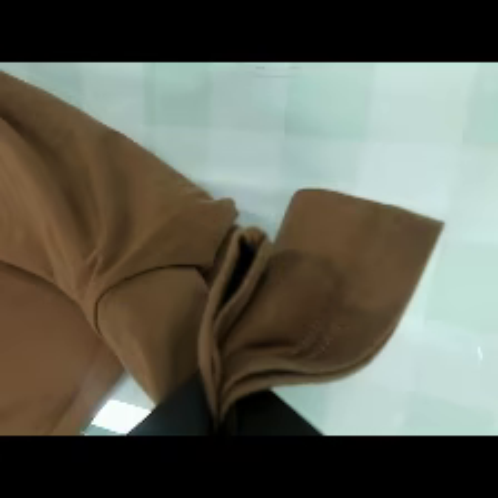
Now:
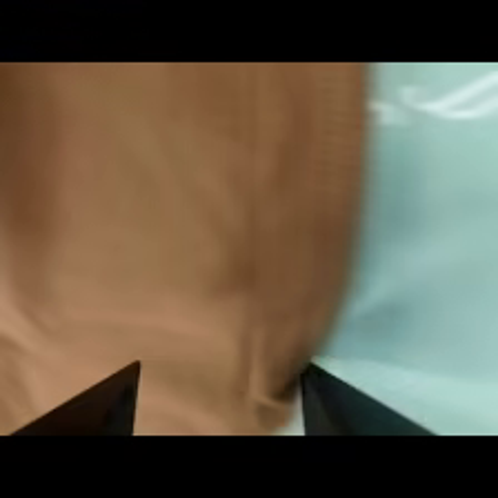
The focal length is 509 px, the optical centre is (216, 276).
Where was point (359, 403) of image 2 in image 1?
on the gripper
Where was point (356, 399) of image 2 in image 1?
on the gripper
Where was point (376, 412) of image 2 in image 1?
on the gripper
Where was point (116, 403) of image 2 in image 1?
on the gripper
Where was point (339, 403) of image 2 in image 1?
on the gripper
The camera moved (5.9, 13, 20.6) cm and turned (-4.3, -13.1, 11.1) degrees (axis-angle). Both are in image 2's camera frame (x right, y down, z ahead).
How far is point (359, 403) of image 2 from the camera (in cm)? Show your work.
Match in image 1: it moves with the camera, so can't triangulate
Depth: about 15.3 cm
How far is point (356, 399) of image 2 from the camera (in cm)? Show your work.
Match in image 1: it moves with the camera, so can't triangulate
Depth: about 15.6 cm
